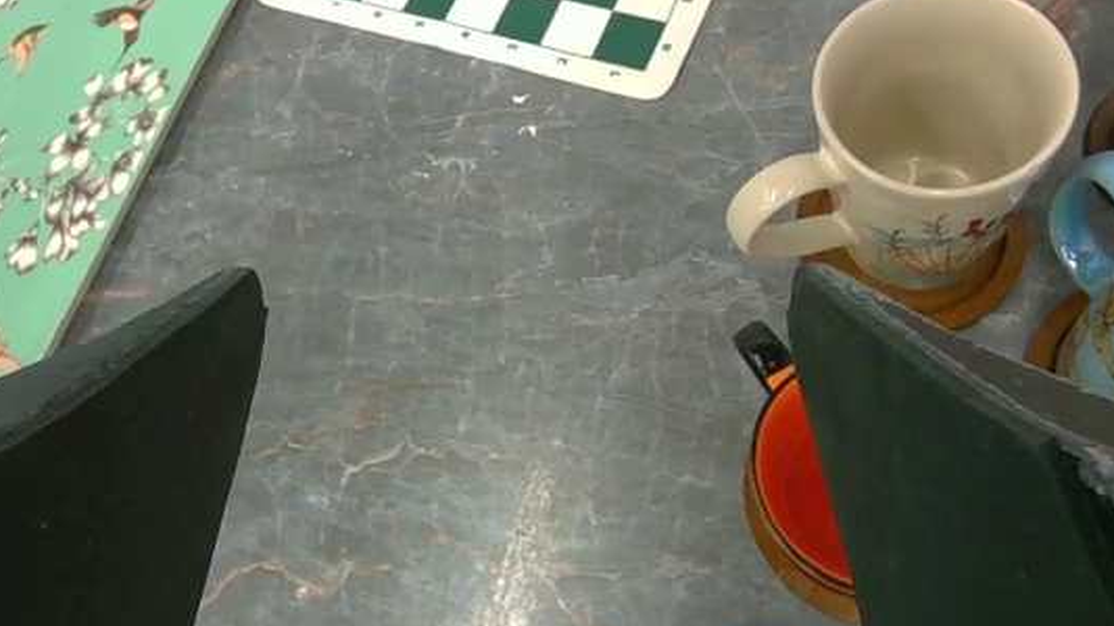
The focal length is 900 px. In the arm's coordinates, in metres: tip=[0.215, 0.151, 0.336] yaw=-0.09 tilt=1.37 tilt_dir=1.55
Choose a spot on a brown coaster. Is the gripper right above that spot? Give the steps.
Brown coaster: pixel (829, 595)
Spot straight below the gripper: (737, 515)
Gap right in the image ~ 0.038 m
Gap up in the image ~ -0.036 m
Image right, in the arm's axes = (cos(yaw), sin(yaw)) = (cos(-0.09), sin(-0.09)) = (0.996, -0.090)
Image up, in the arm's axes = (-sin(yaw), cos(yaw)) = (0.090, 0.996)
Move = gap right * image right + gap up * image up = 0.038 * (0.996, -0.090) + (-0.036) * (0.090, 0.996) = (0.035, -0.039) m
Target = tip + move = (0.215, 0.151) + (0.035, -0.039) = (0.250, 0.112) m
Length of the move = sqrt(0.035**2 + (-0.039)**2) = 0.052 m
Lined up (within 0.02 m)? 0.052 >= 0.02, so no
